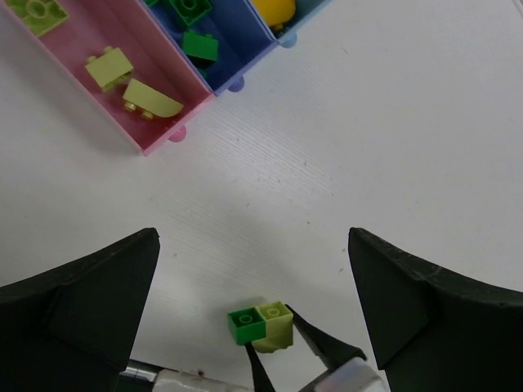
Lateral avoidance of the yellow-green lego at (109,69): which direction should the gripper move?

right

Looking at the picture, is the pink tray at (99,24) to the right or to the left of the fingertips?

left

Does 40 centimeters of forward motion overshoot the yellow-green lego at (109,69), in terms of where the gripper's fingertips end up?

yep

